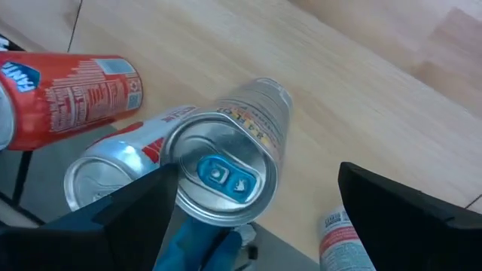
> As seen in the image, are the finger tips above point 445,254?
yes
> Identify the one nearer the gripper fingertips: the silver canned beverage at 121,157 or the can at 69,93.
the silver canned beverage
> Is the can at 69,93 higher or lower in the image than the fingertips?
higher
